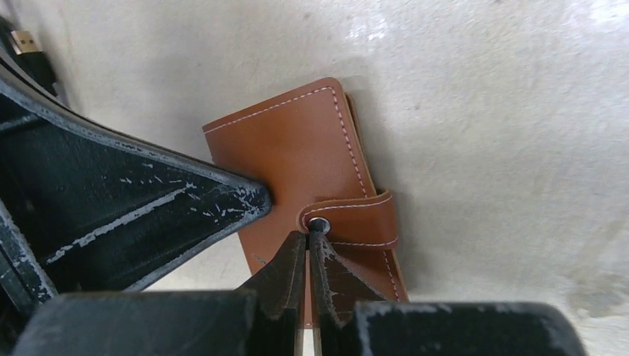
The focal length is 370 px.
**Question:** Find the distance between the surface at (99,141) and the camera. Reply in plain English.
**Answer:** The camera is 0.112m from the surface at (99,141).

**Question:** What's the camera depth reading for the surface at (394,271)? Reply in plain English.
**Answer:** Approximately 0.141m.

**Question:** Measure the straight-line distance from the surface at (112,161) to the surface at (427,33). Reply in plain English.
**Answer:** It comes to 0.115m.

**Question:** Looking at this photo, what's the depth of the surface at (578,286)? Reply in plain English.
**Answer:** Maybe 0.131m.

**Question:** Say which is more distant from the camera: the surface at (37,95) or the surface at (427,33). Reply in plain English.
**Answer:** The surface at (427,33), it's more distant.

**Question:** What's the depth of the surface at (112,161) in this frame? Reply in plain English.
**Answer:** Around 0.120m.

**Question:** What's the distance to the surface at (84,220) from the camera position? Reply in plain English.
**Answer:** It's 0.118m away.

